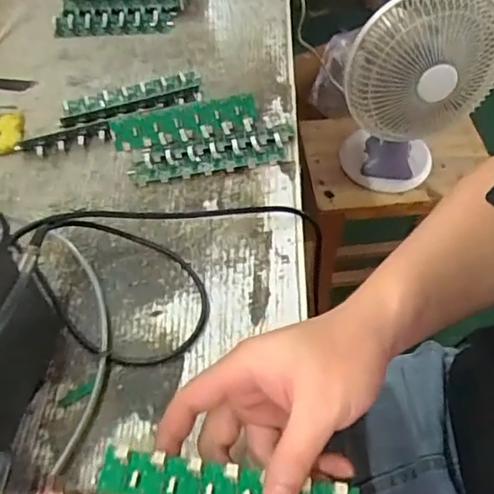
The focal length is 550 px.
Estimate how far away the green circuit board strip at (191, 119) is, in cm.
51.8
